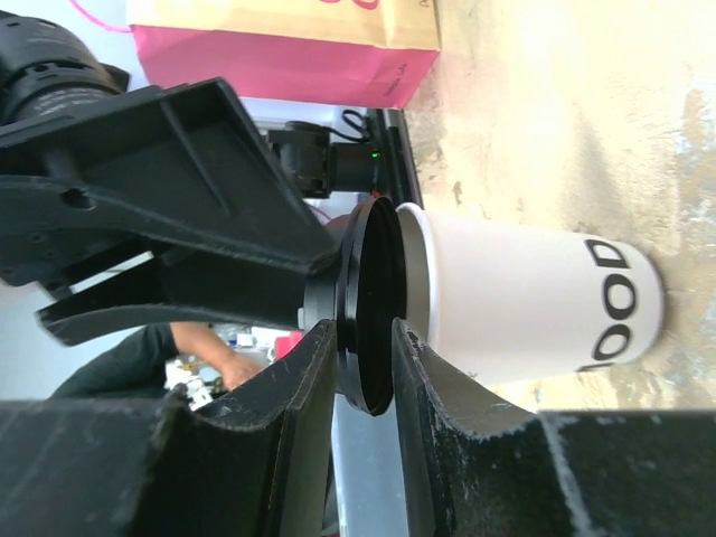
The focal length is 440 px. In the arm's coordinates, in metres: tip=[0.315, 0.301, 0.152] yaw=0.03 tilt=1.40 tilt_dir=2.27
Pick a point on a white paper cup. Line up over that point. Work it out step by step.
White paper cup: at (516, 302)
Going straight down, the gripper lands at: (476, 324)
Offset right in the picture ≈ -0.001 m
Offset up in the picture ≈ 0.008 m
Picture right, in the arm's axes = (cos(yaw), sin(yaw)) = (cos(0.03), sin(0.03)) = (1.000, 0.030)
Picture up, in the arm's axes = (-sin(yaw), cos(yaw)) = (-0.030, 1.000)
Move = offset right × picture right + offset up × picture up = -0.001 × (1.000, 0.030) + 0.008 × (-0.030, 1.000) = (-0.001, 0.008) m
New position = tip + move = (0.315, 0.301) + (-0.001, 0.008) = (0.314, 0.309) m
Distance to move = √((-0.001)² + 0.008²) = 0.008 m
Lined up before moving (within 0.02 m)? 0.008 < 0.02, so yes
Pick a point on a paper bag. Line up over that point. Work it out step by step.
Paper bag: at (356, 53)
Going straight down, the gripper lands at: (476, 324)
Offset right in the picture ≈ -0.241 m
Offset up in the picture ≈ 0.223 m
Picture right, in the arm's axes = (cos(yaw), sin(yaw)) = (cos(0.03), sin(0.03)) = (1.000, 0.030)
Picture up, in the arm's axes = (-sin(yaw), cos(yaw)) = (-0.030, 1.000)
Move = offset right × picture right + offset up × picture up = -0.241 × (1.000, 0.030) + 0.223 × (-0.030, 1.000) = (-0.248, 0.216) m
New position = tip + move = (0.315, 0.301) + (-0.248, 0.216) = (0.067, 0.517) m
Distance to move = √((-0.248)² + 0.216²) = 0.329 m
Lined up before moving (within 0.02 m)? 0.329 ≥ 0.02, so no
